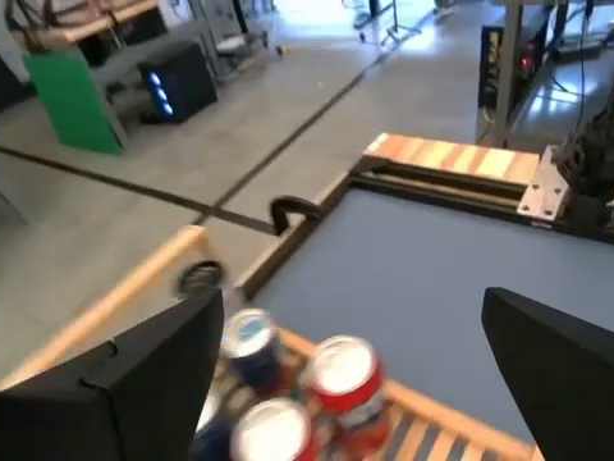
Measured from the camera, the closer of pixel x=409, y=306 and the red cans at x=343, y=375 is the red cans at x=343, y=375.
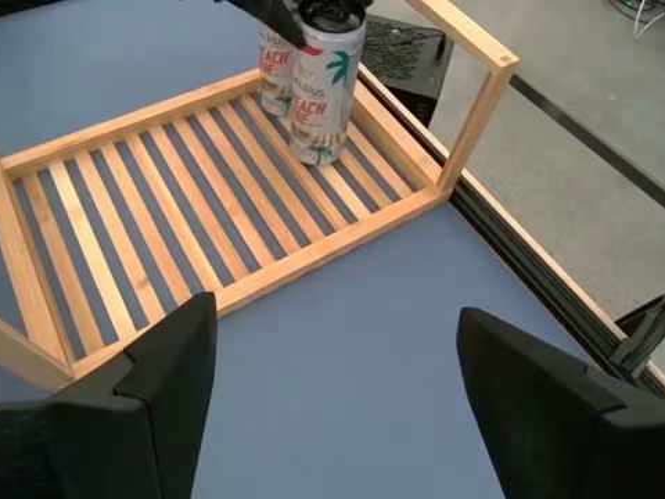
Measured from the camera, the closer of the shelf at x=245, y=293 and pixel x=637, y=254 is the shelf at x=245, y=293.
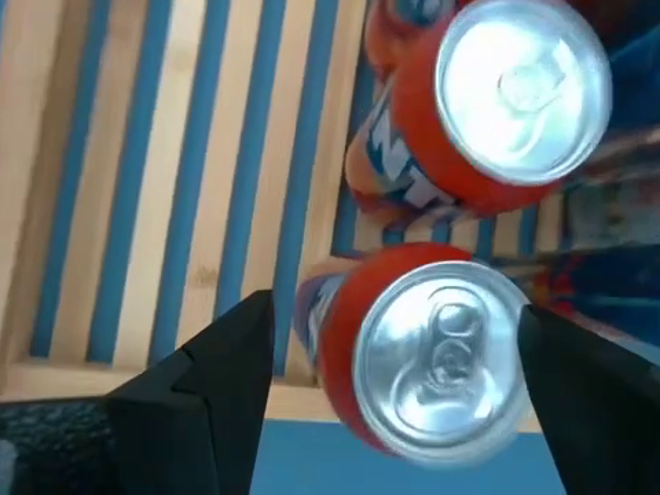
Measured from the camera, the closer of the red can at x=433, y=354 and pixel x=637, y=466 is pixel x=637, y=466.
